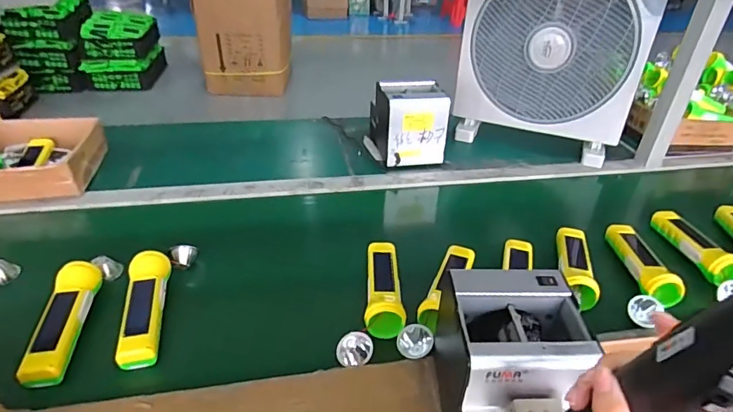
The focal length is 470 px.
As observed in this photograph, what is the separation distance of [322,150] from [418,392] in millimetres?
625

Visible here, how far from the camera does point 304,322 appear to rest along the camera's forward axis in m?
1.06

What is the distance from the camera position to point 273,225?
1.00m

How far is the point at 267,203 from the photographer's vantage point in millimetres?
979

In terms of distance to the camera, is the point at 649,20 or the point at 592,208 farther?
the point at 592,208

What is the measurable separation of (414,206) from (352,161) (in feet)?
0.55

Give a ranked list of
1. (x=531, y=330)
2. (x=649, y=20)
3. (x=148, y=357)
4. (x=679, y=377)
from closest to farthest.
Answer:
(x=679, y=377)
(x=531, y=330)
(x=148, y=357)
(x=649, y=20)

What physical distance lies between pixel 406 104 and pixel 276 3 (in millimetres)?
2102

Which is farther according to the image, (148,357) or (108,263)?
(108,263)

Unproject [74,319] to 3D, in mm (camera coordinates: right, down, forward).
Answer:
(-355, 139, 583)

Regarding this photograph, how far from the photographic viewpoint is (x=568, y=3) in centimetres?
89.2

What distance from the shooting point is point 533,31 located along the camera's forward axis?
0.93m

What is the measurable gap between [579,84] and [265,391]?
825 mm

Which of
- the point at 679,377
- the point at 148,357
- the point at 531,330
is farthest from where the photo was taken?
the point at 148,357

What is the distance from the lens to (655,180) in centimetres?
104.9

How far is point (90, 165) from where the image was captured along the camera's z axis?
0.88 m

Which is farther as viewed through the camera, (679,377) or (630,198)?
(630,198)

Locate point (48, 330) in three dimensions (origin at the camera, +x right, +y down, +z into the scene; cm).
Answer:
(-38.0, 14.8, 57.2)

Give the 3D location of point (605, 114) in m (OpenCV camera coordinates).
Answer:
(0.496, -0.191, 0.959)

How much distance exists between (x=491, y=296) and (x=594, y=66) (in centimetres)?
66.2

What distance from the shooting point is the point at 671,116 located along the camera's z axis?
36.15 inches

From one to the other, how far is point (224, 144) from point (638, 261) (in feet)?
2.72

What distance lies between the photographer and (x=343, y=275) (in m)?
1.07
